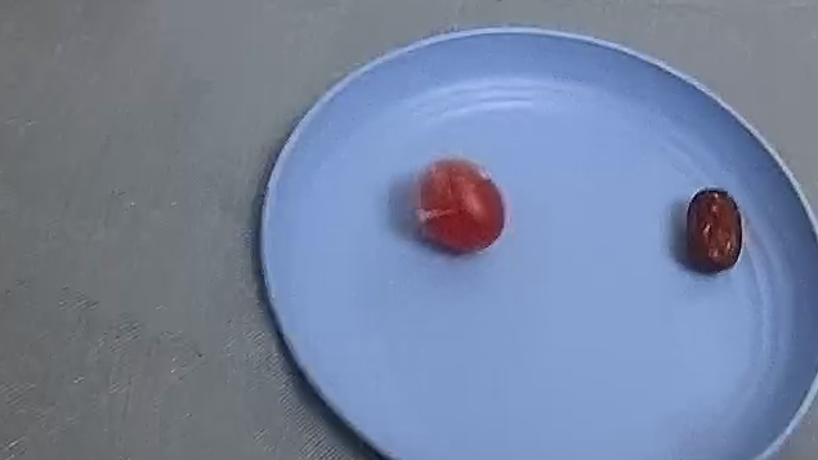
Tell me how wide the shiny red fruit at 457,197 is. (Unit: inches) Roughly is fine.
1in
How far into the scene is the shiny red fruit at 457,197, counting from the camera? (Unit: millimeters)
316mm
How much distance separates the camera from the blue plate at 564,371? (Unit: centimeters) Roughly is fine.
31cm
